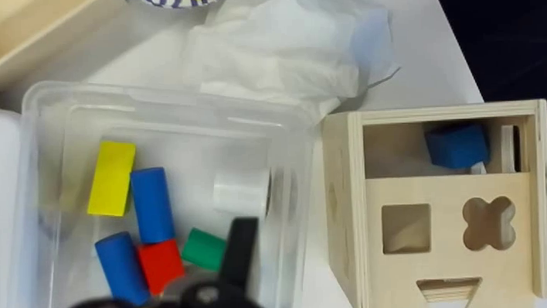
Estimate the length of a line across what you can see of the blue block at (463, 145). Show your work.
Real size ≈ 5.0 cm
Edge pixels: (429, 154), (485, 140)
Size in pixels = √((485 - 429)² + (154 - 140)²) = 58 px
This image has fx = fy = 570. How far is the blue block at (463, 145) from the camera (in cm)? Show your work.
Depth = focal length · real size / size in pixels = 570 · 5.0 / 58 = 49.1 cm
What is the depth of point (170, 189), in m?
0.500
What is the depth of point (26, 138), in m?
0.397
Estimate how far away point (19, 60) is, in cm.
43.9
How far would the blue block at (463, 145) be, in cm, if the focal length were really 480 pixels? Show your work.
Depth = focal length · real size / size in pixels = 480 · 5.0 / 58 = 41.4 cm
